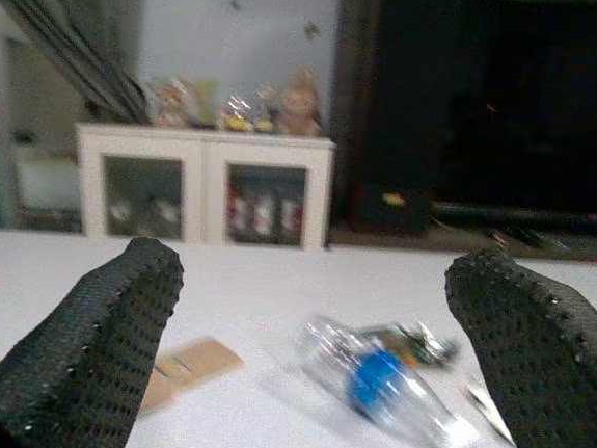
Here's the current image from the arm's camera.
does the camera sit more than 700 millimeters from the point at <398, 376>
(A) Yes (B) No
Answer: (B) No
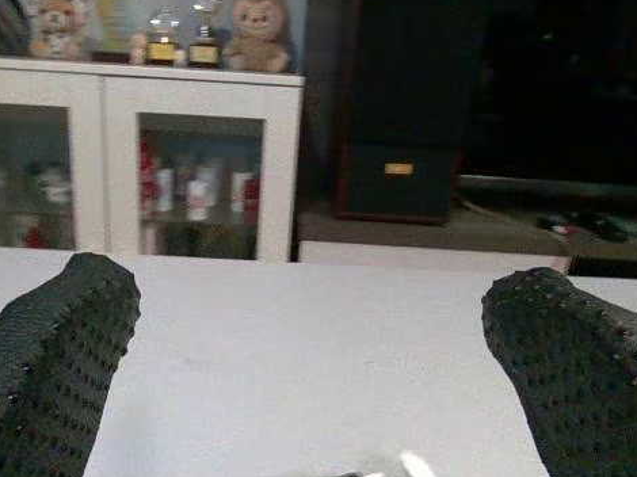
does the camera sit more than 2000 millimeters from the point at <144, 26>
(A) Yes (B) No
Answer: (B) No
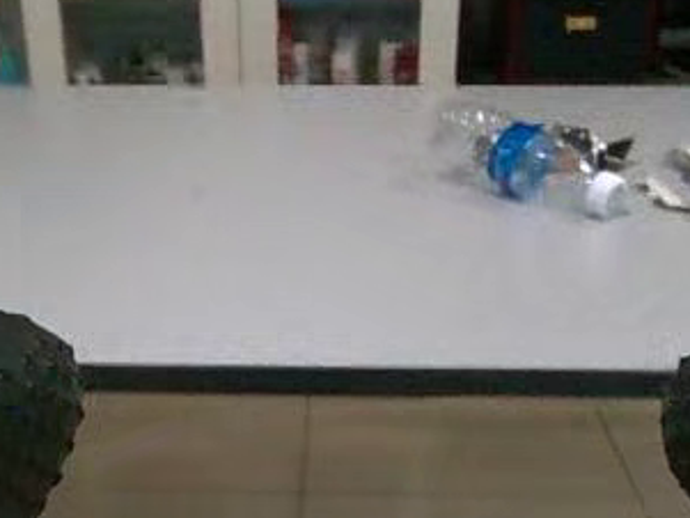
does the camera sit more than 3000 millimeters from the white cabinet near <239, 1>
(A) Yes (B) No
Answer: (B) No
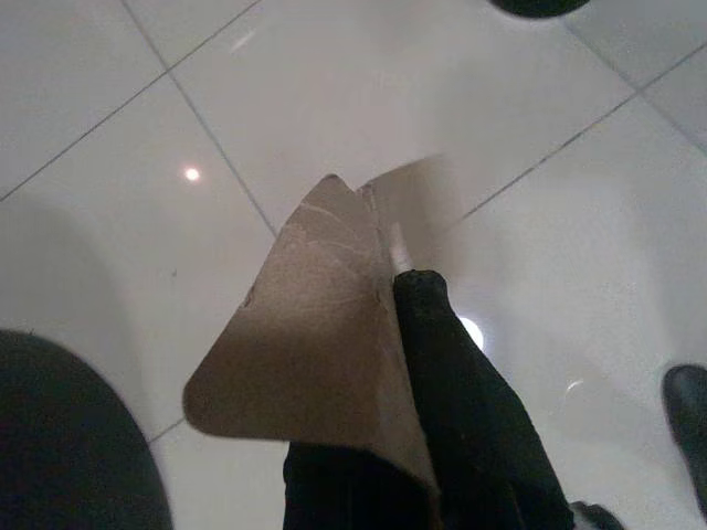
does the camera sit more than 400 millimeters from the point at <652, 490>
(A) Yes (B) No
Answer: (A) Yes
